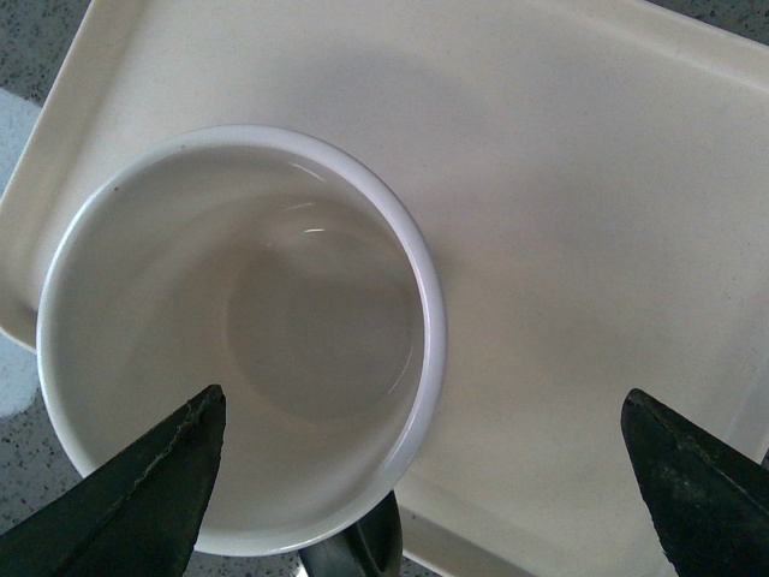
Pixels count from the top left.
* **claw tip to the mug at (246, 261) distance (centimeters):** 10.9
